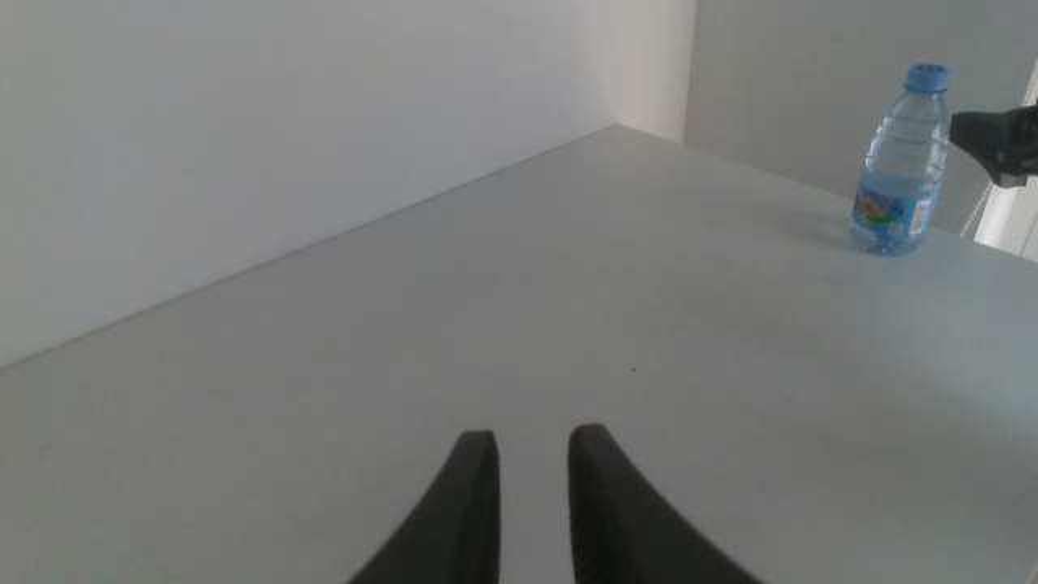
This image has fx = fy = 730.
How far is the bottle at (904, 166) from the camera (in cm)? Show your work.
Actual size ≈ 16.4 cm
Opposite edges: (883, 253), (930, 64)
Apparent size = sqrt((930 - 883)^2 + (253 - 64)^2) = 195 px
Depth = focal length * actual size / apparent size = 730 * 16.4 / 195 = 61.4 cm
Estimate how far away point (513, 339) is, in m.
0.592
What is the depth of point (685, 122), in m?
1.088
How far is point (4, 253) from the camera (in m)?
0.548
